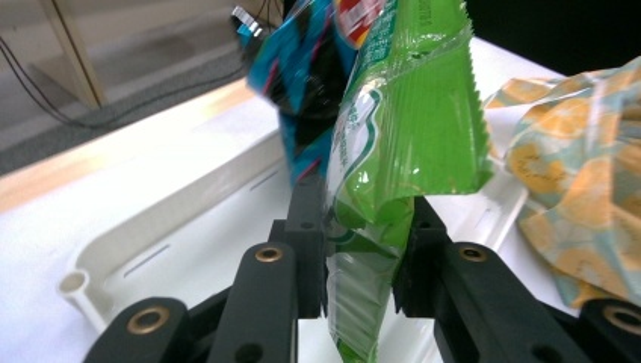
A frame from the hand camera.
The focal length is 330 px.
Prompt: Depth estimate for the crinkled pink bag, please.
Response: not found

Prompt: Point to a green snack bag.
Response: [393, 165]

